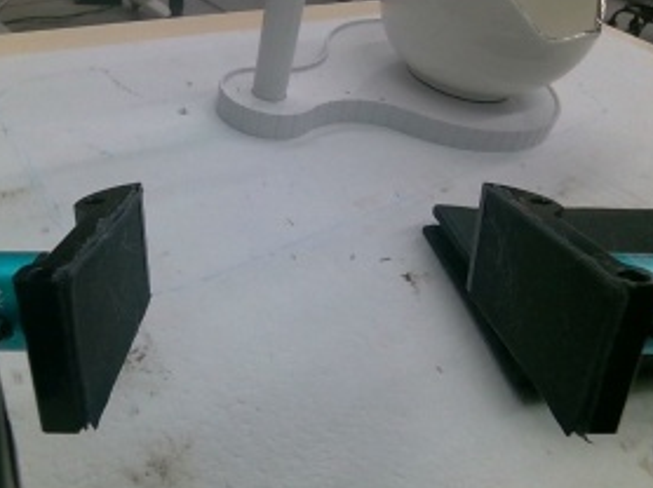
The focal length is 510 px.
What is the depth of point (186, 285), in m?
0.20
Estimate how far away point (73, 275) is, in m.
0.07
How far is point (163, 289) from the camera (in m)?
0.20
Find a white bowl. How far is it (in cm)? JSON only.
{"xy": [492, 8], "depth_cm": 26.9}
